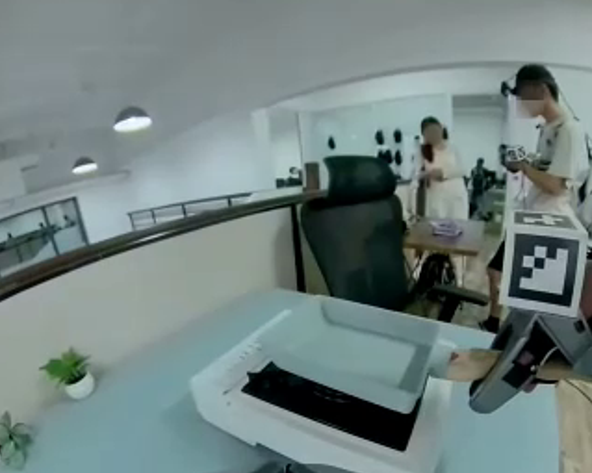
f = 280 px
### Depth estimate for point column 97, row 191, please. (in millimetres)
It's about 6061 mm away.

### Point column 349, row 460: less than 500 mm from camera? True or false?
True.

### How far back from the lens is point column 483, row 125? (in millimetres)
Roughly 4188 mm from the viewpoint.

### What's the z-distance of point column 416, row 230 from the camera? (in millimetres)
Maybe 1738 mm.

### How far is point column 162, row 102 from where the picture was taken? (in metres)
Approximately 4.997 m.

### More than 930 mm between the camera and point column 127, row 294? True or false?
False.

